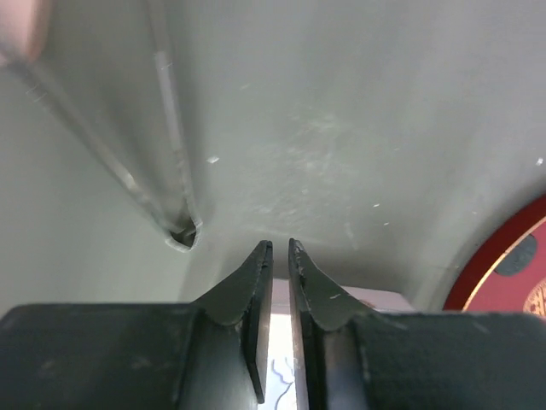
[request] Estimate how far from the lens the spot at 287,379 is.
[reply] Around 0.226 m
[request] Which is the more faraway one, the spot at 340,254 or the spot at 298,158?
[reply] The spot at 340,254
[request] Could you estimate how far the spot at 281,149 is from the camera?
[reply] Around 0.221 m
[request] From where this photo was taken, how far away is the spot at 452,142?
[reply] Around 0.252 m
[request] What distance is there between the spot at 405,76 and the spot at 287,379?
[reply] Around 0.220 m
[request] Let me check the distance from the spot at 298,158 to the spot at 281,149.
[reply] Around 0.013 m
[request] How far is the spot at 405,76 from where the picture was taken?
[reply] Around 0.221 m
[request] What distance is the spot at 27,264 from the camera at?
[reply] Around 0.209 m
